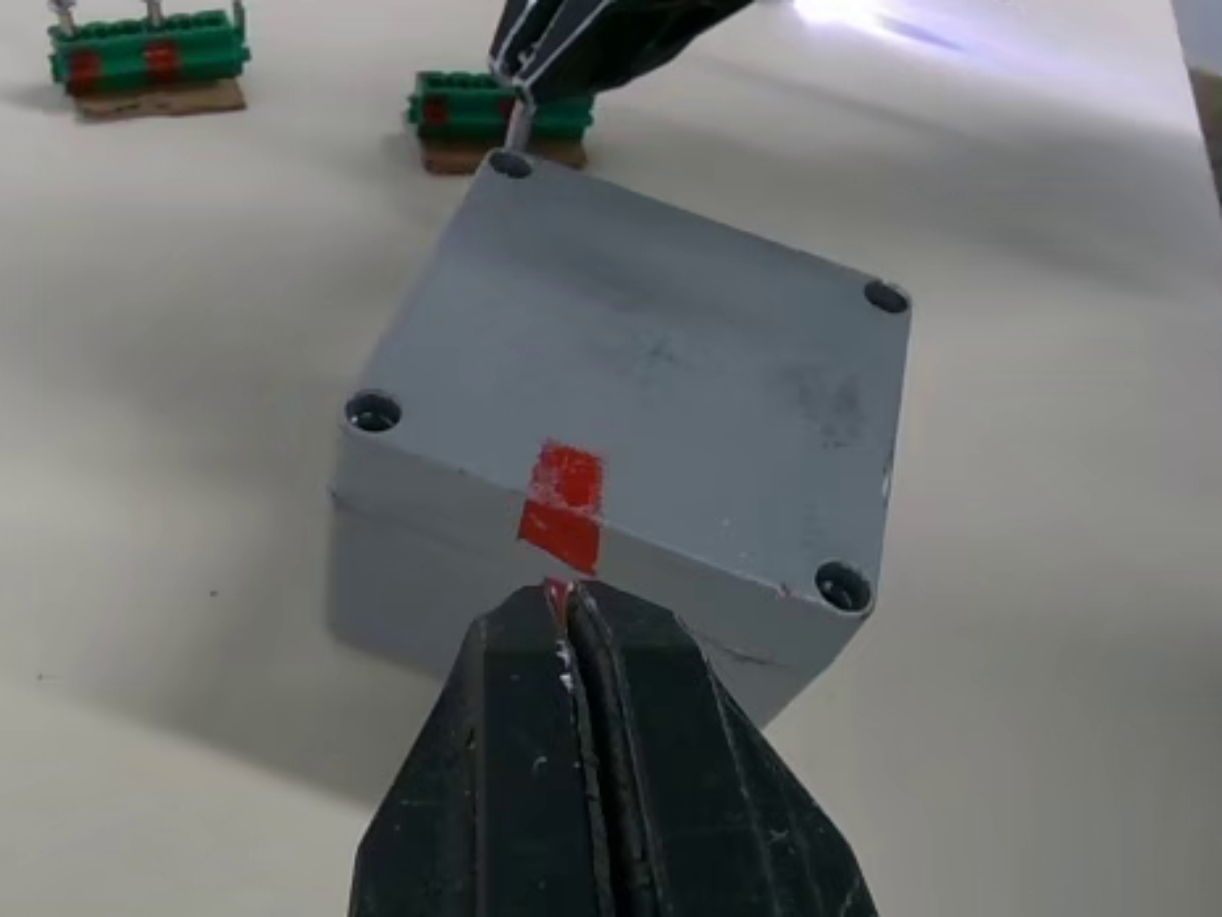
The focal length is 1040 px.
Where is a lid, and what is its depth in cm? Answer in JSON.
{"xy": [632, 408], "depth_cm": 15.3}
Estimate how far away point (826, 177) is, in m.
0.298
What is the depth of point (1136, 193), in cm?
33.0
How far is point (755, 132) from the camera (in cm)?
30.6
